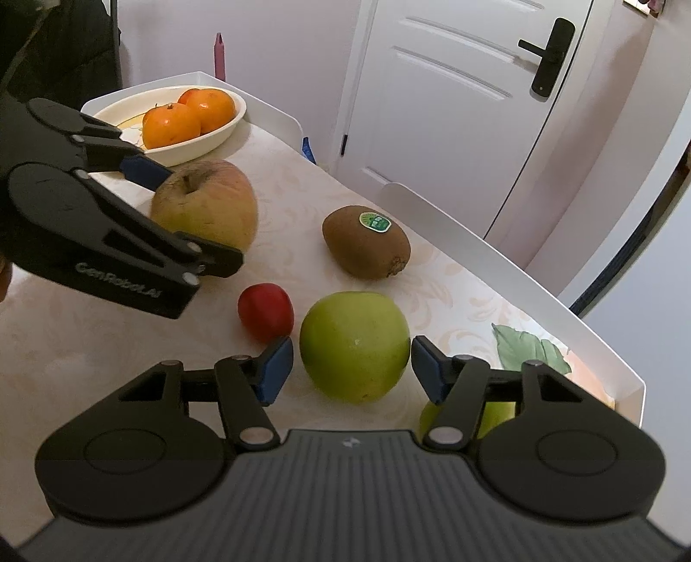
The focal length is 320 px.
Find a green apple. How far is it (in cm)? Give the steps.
Location: (356, 334)
Edge pixels: (299, 347), (410, 347)
Size in the image = 410 − 299 = 111 px
Real size ≈ 4.5 cm
Depth = focal length × real size ÷ size in the image = 320 × 4.5 ÷ 111 = 13.0 cm
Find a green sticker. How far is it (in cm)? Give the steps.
Location: (372, 221)
Edge pixels: (360, 215), (388, 228)
Size in the image = √((388 − 360)² + (228 − 215)²) = 31 px
Real size ≈ 2.1 cm
Depth = focal length × real size ÷ size in the image = 320 × 2.1 ÷ 31 = 21.7 cm
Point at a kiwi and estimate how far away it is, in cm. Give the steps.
Location: (368, 244)
Edge pixels: (345, 206), (388, 276)
Size in the image = √((388 − 345)² + (276 − 206)²) = 82 px
Real size ≈ 5.6 cm
Depth = focal length × real size ÷ size in the image = 320 × 5.6 ÷ 82 = 21.9 cm
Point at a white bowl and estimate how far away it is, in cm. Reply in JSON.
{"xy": [121, 112], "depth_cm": 29.9}
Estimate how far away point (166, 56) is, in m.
0.647
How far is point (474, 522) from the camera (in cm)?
3.4
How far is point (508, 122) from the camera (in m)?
0.878
